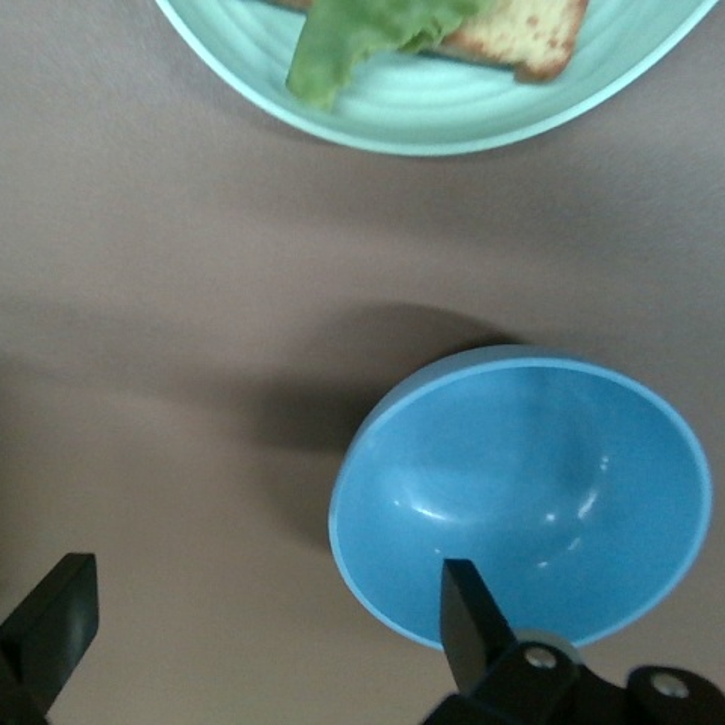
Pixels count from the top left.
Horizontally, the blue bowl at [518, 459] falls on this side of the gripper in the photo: right
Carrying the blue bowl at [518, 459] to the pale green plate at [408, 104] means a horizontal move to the left in the frame.
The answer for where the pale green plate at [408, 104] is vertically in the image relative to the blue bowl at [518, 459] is up.
